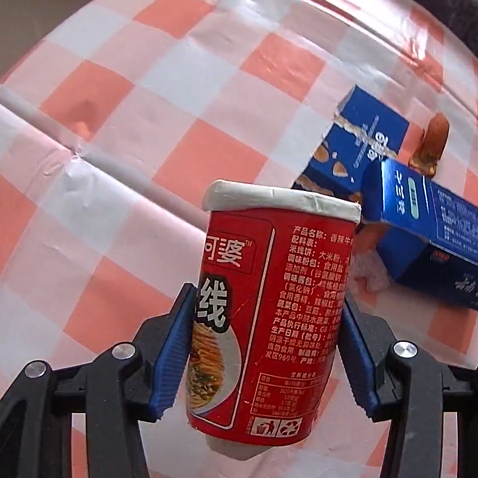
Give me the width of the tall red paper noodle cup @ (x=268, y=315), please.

4.7cm

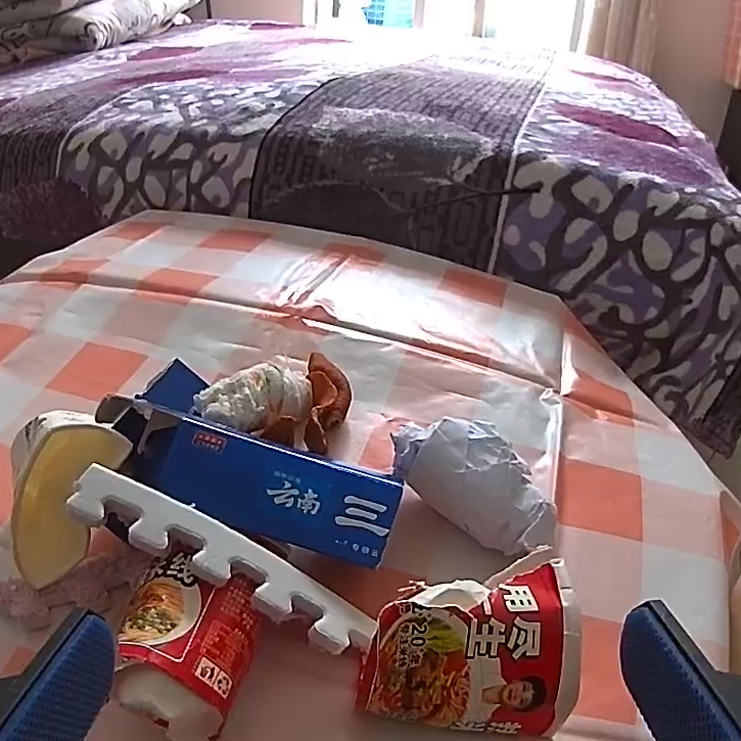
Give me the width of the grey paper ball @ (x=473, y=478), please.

4.8cm

